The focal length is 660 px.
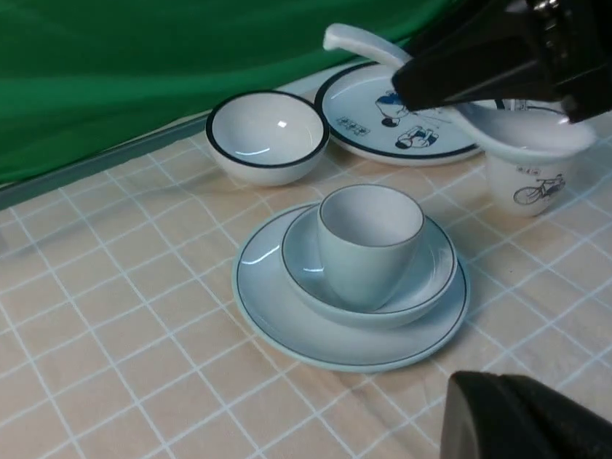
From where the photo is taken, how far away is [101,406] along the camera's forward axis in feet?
1.446

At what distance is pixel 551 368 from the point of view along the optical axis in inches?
18.85

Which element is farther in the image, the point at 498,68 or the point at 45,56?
the point at 45,56

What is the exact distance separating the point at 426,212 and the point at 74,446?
352 mm

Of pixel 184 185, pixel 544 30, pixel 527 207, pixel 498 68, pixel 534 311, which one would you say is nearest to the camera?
pixel 544 30

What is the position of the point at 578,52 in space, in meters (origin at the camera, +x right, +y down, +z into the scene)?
(0.100, -0.065, 0.256)

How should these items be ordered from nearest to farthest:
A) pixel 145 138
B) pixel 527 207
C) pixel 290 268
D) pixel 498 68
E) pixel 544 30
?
pixel 544 30 → pixel 498 68 → pixel 290 268 → pixel 527 207 → pixel 145 138

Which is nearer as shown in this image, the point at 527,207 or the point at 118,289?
the point at 118,289

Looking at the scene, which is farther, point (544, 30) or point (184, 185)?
point (184, 185)

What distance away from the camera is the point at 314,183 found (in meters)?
0.622

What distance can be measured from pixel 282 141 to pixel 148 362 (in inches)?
10.20

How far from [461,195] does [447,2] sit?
13.91 inches

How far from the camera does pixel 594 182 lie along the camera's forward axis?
2.084 feet

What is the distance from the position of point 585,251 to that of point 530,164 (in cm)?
9.5

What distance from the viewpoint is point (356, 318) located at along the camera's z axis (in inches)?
17.54

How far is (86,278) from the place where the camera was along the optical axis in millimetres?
527

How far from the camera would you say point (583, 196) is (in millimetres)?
621

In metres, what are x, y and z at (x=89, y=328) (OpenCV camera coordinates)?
(-0.166, 0.076, 0.490)

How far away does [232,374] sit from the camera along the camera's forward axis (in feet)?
1.519

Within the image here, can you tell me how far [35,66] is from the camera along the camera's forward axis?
0.585 m

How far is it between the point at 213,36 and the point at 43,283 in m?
0.314

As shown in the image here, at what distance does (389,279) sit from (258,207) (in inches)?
7.00

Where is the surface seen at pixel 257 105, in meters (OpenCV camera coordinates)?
(-0.047, -0.118, 0.630)
